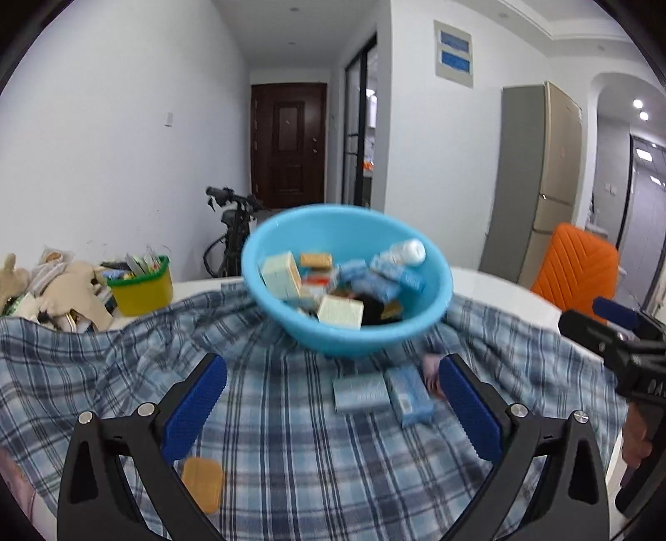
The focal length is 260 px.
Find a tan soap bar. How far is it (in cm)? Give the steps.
Position in the image: (308, 260)
Endpoints: (300, 261), (332, 261)
Apparent span = 332 - 300 = 32 px
Actual span ≈ 5.1 cm
Distance = focal length × actual span / apparent span = 260 × 5.1 / 32 = 41.4 cm
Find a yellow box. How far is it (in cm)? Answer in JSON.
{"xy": [140, 295], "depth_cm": 38.8}
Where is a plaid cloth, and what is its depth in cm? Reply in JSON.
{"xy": [308, 472], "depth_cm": 20.7}
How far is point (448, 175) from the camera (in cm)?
155.0
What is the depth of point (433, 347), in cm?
36.0
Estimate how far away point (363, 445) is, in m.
0.238
